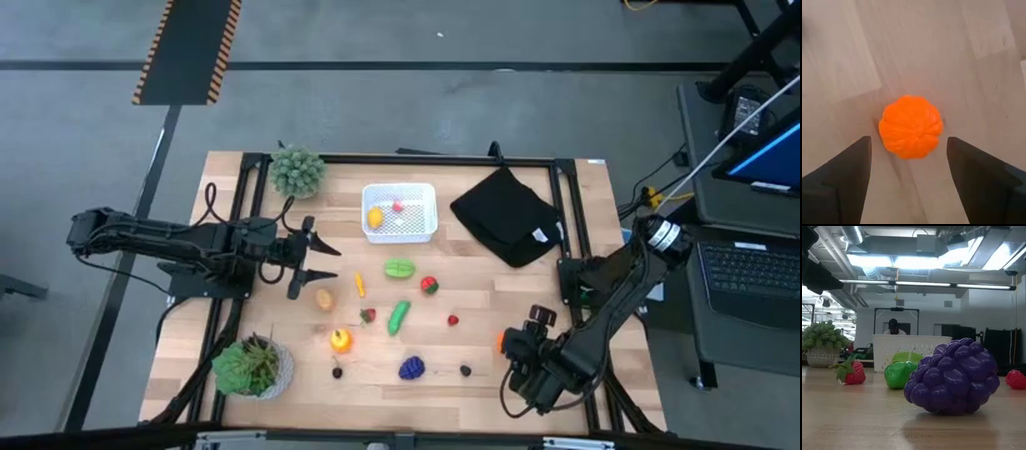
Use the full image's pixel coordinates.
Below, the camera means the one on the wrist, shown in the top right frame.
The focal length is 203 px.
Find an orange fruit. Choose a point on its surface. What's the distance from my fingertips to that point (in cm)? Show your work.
Where the fingertips would meet: pixel (914, 145), depth ~ 10.9 cm
Orange fruit: pixel (910, 126), depth ~ 15.1 cm
Forward = object depth - fingertip depth = 15.1 - 10.9 = 4.2 cm
Right of the fingertips ~ 0.1 cm
Down from the fingertips ~ -0.7 cm
Total distance = sqrt(forward**2 + right**2 + down**2) = sqrt(4.2**2 + 0.1**2 + (-0.7)**2) = 4.3 cm
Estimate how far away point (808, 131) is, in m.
0.172
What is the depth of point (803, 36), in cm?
16.6
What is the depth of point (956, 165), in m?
0.104
